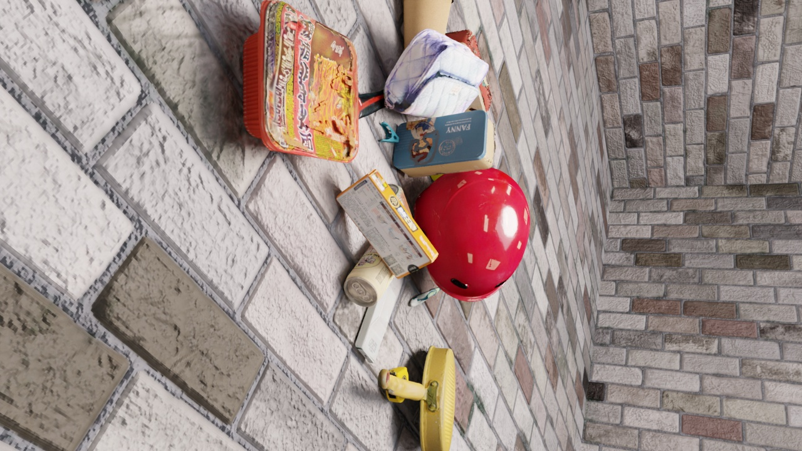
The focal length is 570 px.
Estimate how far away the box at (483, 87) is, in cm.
110.3
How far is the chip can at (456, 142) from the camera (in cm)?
116.4
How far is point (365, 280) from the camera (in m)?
0.842
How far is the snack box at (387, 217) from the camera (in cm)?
82.0
